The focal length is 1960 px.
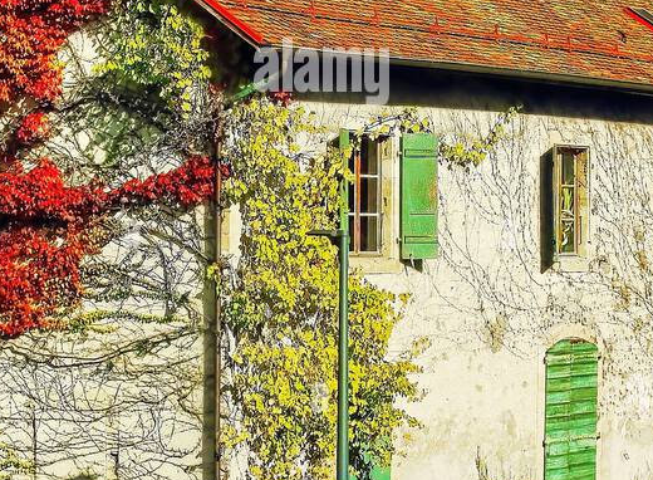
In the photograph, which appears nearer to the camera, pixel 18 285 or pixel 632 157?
pixel 18 285

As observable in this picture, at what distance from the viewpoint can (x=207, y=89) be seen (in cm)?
1828

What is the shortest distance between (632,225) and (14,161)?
26.0 feet

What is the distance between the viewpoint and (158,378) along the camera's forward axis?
60.7 feet

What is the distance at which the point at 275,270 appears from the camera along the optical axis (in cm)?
1851

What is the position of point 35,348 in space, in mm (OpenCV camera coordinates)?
(-2820, 1051, 19050)

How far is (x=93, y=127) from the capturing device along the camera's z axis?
18901 millimetres

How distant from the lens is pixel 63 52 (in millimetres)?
18999

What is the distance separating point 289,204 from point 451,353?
117 inches

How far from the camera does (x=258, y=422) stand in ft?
60.4

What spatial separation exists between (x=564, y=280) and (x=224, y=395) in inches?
219

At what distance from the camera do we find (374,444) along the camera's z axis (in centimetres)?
1938

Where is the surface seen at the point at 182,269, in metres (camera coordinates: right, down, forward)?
(-1.35, 0.28, 18.45)

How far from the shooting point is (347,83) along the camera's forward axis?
19.2m

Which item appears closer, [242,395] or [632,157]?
[242,395]

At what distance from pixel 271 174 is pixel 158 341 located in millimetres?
1902

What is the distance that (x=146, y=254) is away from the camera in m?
18.6

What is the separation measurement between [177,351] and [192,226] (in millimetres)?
1175

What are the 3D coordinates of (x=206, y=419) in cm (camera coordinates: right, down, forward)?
(-111, 165, 1823)

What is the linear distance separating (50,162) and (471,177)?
15.0ft

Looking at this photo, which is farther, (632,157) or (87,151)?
(632,157)
